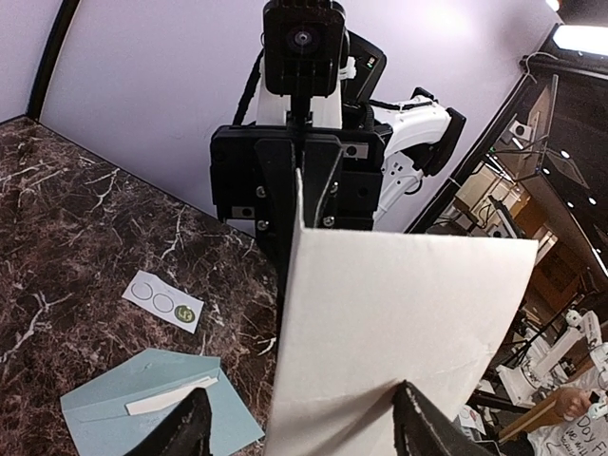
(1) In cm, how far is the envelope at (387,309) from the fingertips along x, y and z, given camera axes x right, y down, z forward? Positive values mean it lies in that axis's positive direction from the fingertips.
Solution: 2.0, -3.4, -1.5
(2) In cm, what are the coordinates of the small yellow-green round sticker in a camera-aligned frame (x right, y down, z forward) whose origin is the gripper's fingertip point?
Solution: -16.5, 7.0, 35.6
